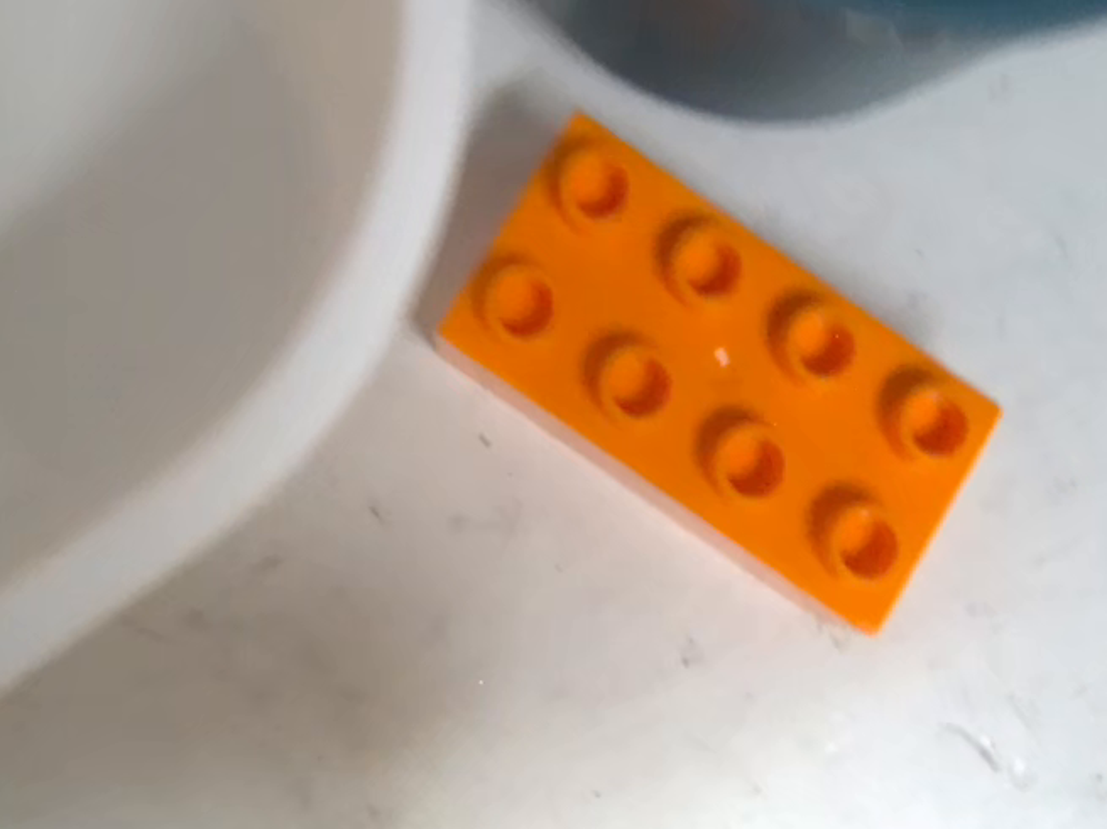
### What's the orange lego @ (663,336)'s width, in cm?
3 centimetres

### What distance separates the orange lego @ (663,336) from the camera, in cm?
14 centimetres

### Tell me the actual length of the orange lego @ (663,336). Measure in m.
0.06 metres

